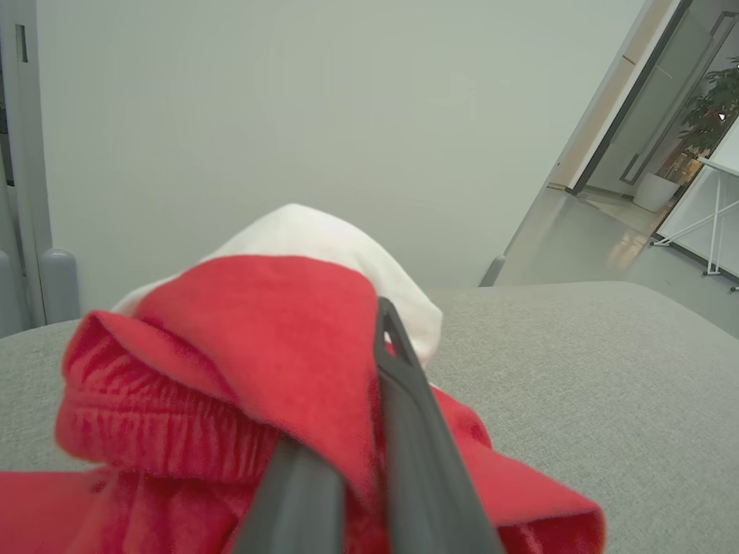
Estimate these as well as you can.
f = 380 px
Input: distance from the seat at 630,385 to the spot at pixel 193,87 (inches)?
Output: 23.9 inches
Input: How much distance lies between the spot at pixel 336,65 and the spot at pixel 642,106, point to point (inches)?
Output: 165.4 inches
Input: What is the depth value of the spot at pixel 710,191 (inches)?
Output: 112.8 inches
Input: What's the distance to the seat at 630,385 from the camera position (inches)?
Output: 16.1 inches
Input: Is the spot at pixel 193,87 at less than 13 inches from the camera?
Output: no
Input: is the spot at pixel 573,75 closer than 13 inches to the camera
Output: no
